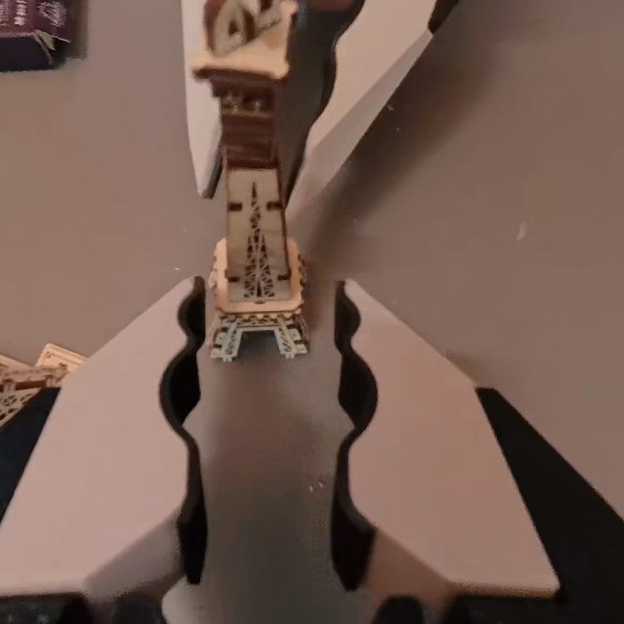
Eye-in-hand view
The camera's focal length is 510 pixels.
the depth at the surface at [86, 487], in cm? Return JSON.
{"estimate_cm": 7}
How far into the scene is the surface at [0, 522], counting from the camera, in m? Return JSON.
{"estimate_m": 0.07}
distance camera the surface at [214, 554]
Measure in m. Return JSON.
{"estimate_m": 0.16}
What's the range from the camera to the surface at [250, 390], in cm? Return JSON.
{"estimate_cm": 18}
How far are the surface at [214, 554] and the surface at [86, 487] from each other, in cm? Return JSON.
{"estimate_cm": 11}
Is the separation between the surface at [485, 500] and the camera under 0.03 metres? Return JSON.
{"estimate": false}
